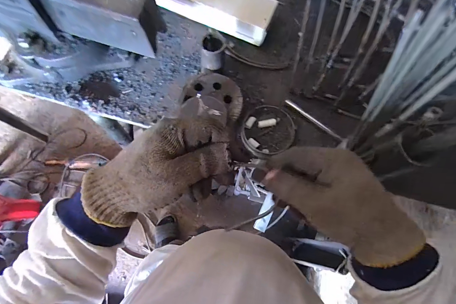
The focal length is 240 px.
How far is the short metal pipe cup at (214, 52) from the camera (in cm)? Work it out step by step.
Edge pixels: (214, 33), (212, 71)
Actual span ≈ 6.4 cm
Span in the image = √((214 - 212)² + (71 - 33)²) = 38 px
Depth = focal length · actual span / span in the image = 240 · 6.4 / 38 = 40.4 cm
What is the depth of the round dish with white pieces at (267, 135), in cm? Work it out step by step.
Edge pixels: (238, 132), (296, 131)
Actual span ≈ 10.4 cm
Span in the image = √((296 - 238)² + (132 - 131)²) = 58 px
Depth = focal length · actual span / span in the image = 240 · 10.4 / 58 = 43.0 cm
